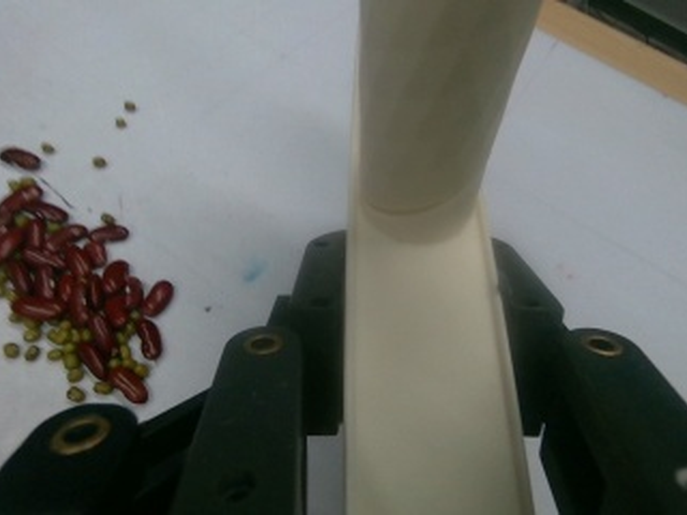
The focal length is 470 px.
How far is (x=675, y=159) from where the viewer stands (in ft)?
0.88

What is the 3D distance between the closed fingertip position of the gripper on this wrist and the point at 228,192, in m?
0.12

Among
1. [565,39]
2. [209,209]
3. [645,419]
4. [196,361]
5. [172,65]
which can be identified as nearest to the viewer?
[645,419]

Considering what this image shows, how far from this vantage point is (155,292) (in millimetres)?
174

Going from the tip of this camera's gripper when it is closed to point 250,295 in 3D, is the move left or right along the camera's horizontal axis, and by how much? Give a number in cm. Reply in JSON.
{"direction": "left", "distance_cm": 5.0}

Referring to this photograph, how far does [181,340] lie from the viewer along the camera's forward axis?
0.17 metres

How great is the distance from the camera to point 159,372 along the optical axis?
161 mm

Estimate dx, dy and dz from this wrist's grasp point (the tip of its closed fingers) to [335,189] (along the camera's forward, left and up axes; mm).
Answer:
(103, 18, 37)

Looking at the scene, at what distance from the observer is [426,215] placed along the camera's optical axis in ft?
0.29

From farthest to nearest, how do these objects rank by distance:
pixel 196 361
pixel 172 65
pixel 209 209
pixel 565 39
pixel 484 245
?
pixel 565 39 → pixel 172 65 → pixel 209 209 → pixel 196 361 → pixel 484 245

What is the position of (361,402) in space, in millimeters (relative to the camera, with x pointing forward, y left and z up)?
(73, -3, -23)

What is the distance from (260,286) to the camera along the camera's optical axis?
0.18 meters

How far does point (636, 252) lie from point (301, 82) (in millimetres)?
193

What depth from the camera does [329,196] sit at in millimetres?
212

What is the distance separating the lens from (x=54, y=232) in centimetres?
18.1

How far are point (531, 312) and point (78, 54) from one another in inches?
9.94

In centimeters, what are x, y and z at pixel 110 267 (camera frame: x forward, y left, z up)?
(17.7, 8.6, -0.4)

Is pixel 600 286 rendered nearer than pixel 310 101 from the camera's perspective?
Yes

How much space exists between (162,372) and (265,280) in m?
0.05

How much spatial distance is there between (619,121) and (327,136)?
18.4 cm

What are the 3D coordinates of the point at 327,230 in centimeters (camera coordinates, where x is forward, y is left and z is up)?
(20.3, 0.7, 1.2)

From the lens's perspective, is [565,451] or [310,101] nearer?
[565,451]

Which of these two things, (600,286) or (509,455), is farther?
(600,286)

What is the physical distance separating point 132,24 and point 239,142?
101 mm

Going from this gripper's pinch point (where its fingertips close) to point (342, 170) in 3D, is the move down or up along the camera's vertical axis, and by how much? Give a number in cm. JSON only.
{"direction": "up", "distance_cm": 4.8}

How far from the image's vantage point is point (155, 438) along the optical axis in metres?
0.07

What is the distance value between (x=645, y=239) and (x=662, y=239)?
0.01 m
